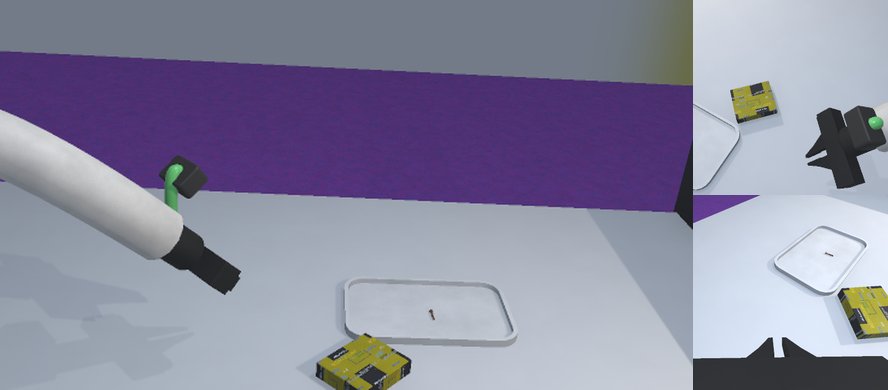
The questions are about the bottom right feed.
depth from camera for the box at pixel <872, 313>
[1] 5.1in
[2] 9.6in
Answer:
2
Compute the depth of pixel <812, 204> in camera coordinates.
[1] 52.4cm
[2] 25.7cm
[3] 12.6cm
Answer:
1
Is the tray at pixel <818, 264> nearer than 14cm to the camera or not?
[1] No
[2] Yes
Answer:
1
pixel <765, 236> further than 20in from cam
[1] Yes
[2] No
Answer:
2
